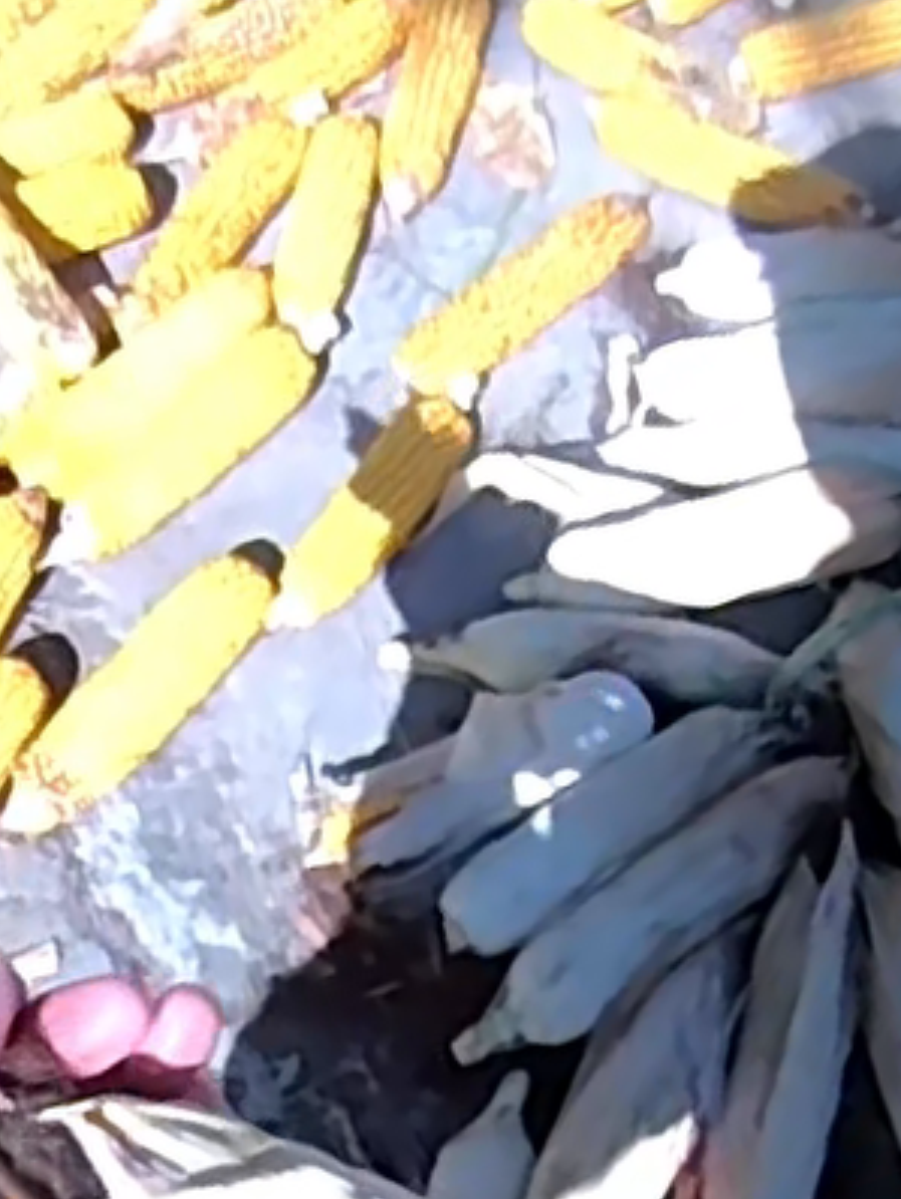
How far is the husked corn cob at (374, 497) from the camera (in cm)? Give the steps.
Endpoints: (455, 401), (286, 628)
True span ≈ 16.9 cm
Apparent span = √((455 − 286)² + (628 − 401)²) = 283 px
Focal length ≈ 1770 px
Depth = focal length × true span / apparent span = 1770 × 16.9 / 283 = 105.7 cm
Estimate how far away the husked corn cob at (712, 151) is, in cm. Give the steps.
Endpoints: (595, 100), (855, 220)
True span ≈ 19.5 cm
Apparent span = √((855 − 595)² + (220 − 100)²) = 286 px
Depth = focal length × true span / apparent span = 1770 × 19.5 / 286 = 120.7 cm
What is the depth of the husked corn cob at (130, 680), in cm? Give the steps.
Endpoints: (276, 553), (4, 832)
True span ≈ 21.8 cm
Apparent span = √((276 − 4)² + (832 − 553)²) = 390 px
Depth = focal length × true span / apparent span = 1770 × 21.8 / 390 = 98.9 cm
